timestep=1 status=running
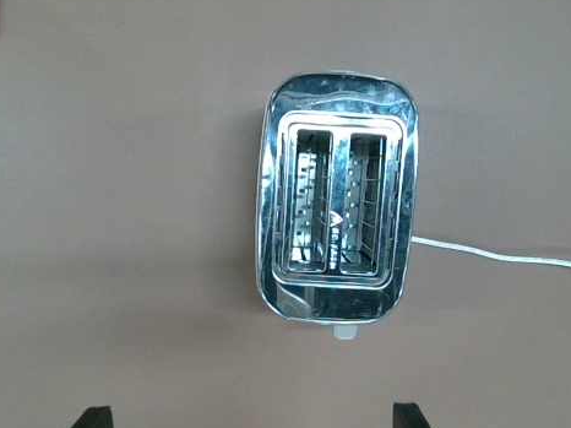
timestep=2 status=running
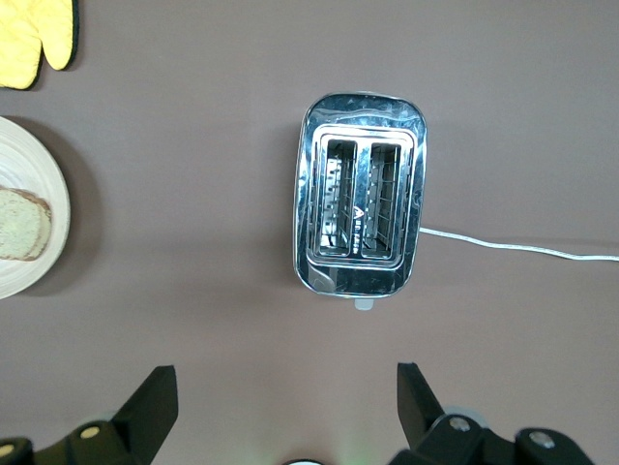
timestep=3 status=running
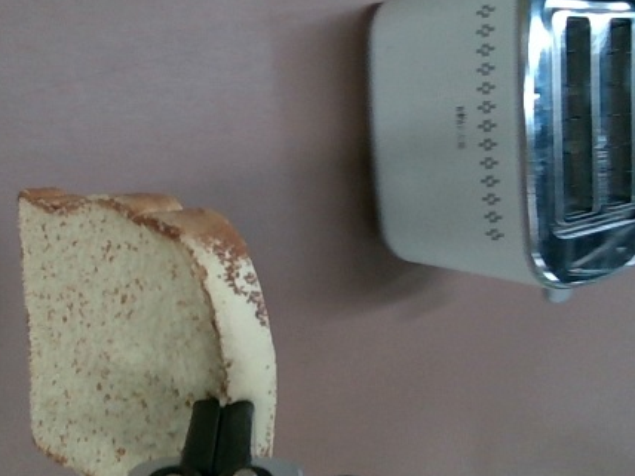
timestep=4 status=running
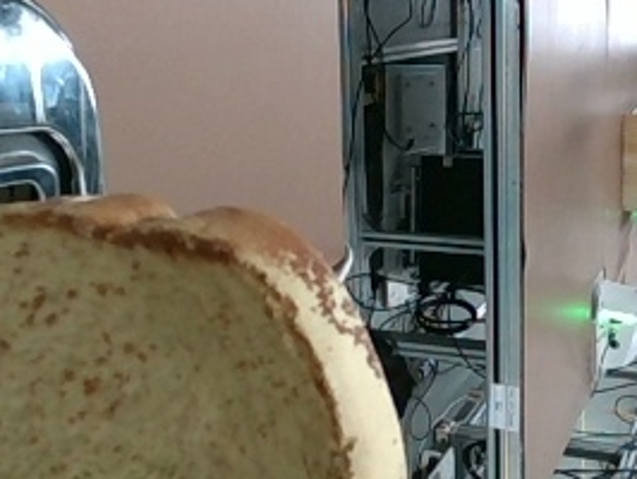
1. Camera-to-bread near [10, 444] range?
Roughly 17.8 cm.
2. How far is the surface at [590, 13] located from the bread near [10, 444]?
The distance is about 181.2 cm.
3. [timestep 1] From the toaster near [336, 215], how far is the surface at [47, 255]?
The distance is about 42.2 cm.
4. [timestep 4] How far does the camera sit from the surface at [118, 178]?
Depth: 57.0 cm.
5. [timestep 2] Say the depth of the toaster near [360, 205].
45.3 cm from the camera.
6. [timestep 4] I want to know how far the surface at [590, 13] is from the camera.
The surface at [590, 13] sits about 181.4 cm away.
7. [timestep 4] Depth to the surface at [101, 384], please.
16.9 cm from the camera.
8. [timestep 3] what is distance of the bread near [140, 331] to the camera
It's about 16.2 cm away.
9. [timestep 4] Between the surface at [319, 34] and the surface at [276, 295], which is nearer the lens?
The surface at [276, 295] is the nearer one.
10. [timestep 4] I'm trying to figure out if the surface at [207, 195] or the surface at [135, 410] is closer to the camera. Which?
That would be the surface at [135, 410].
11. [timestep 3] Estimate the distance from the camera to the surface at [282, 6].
About 47.5 cm from the camera.
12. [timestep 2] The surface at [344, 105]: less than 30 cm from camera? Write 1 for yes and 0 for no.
0
